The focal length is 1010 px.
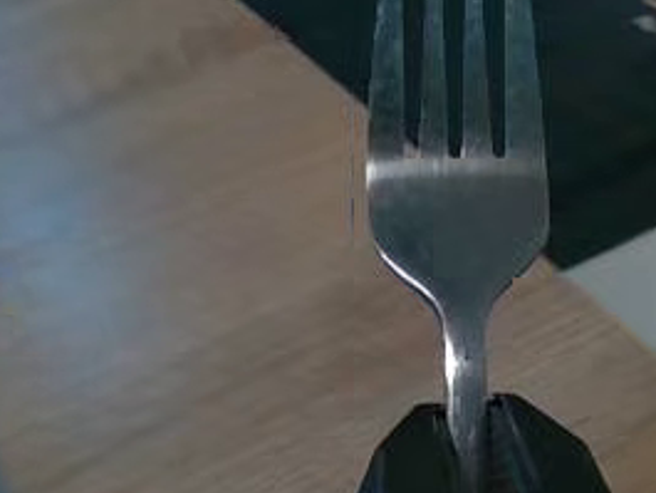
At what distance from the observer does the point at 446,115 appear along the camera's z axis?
0.433 feet

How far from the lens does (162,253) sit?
0.940 feet

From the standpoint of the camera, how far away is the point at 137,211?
0.308m

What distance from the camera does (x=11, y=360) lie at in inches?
10.39

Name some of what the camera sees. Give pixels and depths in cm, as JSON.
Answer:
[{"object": "fork", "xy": [459, 214], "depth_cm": 12.3}]

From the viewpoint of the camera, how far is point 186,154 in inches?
12.95

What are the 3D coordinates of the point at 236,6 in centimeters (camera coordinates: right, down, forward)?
(-3.7, -9.6, 41.7)

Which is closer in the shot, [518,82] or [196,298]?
[518,82]

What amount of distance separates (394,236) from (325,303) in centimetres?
13.1

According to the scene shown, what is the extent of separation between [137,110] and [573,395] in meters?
0.209

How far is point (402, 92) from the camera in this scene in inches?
5.25

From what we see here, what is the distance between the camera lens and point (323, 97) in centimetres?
33.9

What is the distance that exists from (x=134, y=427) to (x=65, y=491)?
0.070 ft

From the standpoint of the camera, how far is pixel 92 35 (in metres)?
0.429

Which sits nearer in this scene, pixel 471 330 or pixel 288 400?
pixel 471 330

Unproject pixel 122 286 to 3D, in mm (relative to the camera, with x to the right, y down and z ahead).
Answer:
(-56, 11, 279)

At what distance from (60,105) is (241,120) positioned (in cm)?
8.3
